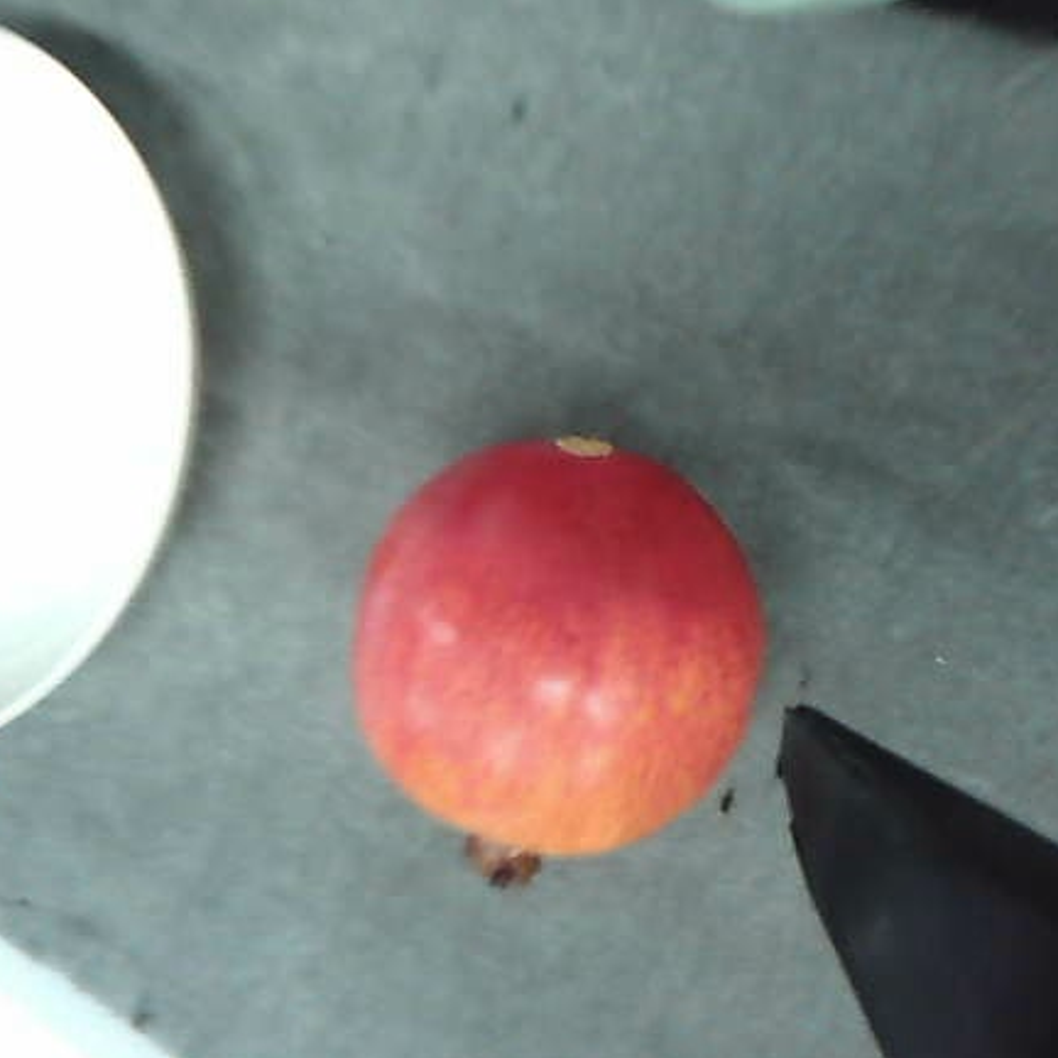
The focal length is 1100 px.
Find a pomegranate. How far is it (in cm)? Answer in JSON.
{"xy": [557, 642], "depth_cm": 18.5}
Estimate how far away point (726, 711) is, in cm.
19.2
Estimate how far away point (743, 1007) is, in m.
0.243
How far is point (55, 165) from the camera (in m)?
0.301
